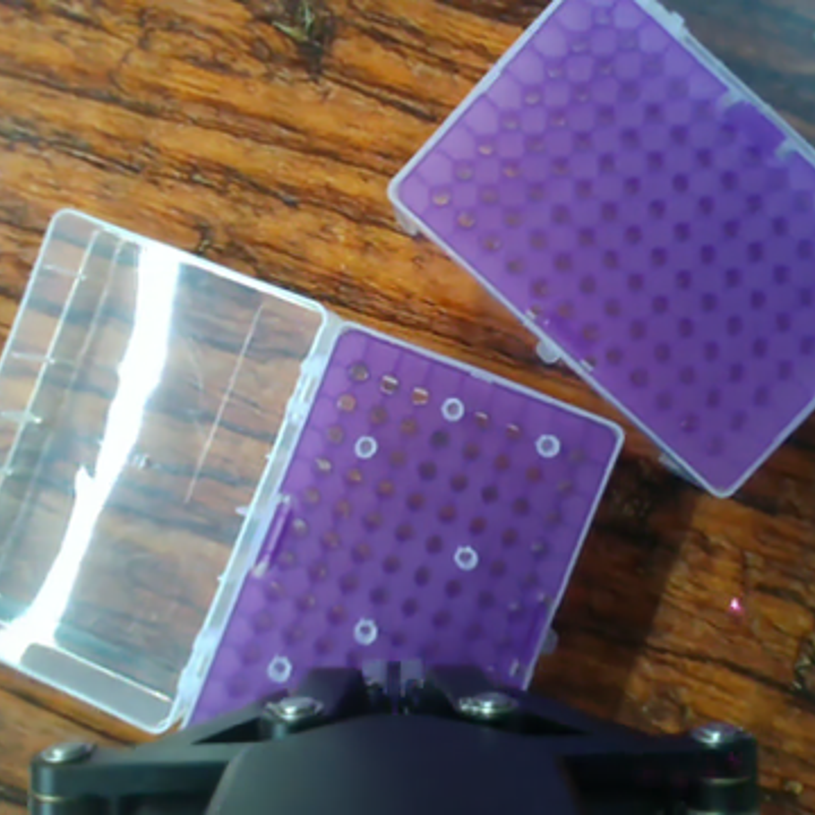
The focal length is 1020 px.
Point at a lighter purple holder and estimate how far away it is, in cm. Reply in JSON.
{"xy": [707, 272], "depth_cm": 26.9}
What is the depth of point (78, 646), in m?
0.312
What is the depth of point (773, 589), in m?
0.315
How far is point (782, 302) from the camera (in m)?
0.269
